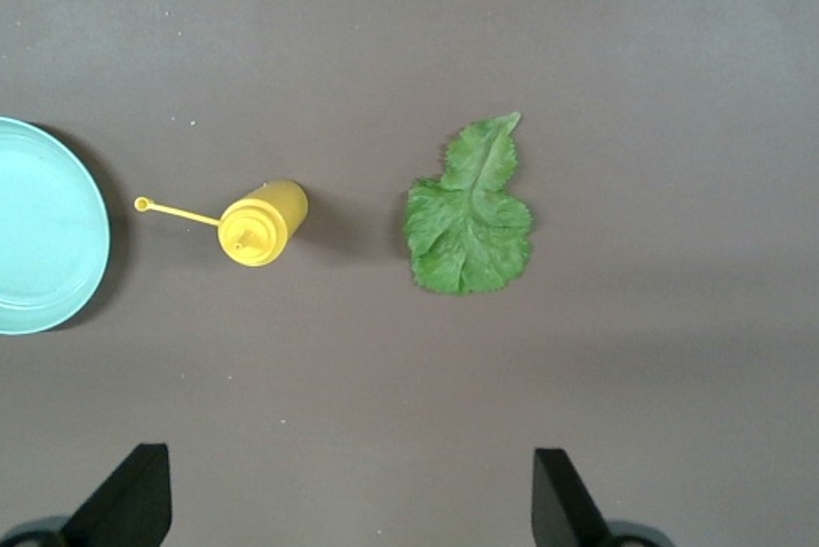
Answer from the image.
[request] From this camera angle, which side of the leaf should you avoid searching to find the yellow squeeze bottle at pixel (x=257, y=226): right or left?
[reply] Right.
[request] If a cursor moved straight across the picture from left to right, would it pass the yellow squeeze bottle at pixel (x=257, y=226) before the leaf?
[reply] Yes.
